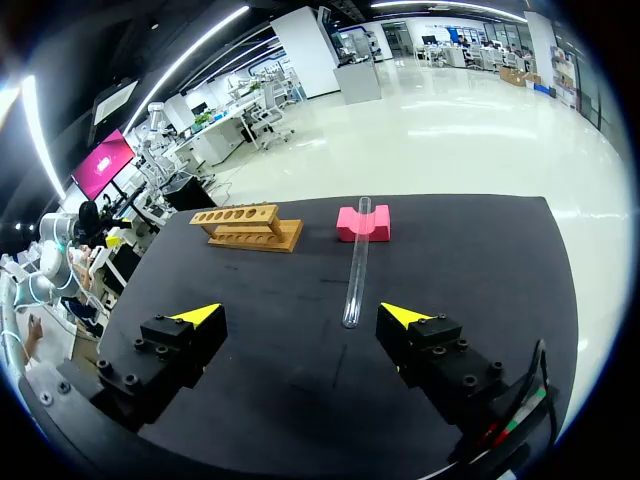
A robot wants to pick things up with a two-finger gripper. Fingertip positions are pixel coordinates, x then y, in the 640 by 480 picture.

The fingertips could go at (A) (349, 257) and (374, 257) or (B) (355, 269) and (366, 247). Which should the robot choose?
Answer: A

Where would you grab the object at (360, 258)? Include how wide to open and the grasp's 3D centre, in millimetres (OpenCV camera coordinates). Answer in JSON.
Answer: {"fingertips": [[347, 257], [375, 258]], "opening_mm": 42, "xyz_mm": [80, 38, 306]}

